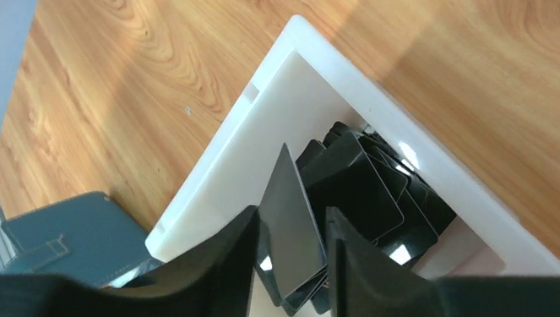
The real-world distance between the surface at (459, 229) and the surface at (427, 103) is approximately 6cm.
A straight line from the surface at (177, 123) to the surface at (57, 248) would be 13cm long.
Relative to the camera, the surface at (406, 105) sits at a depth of 19cm.
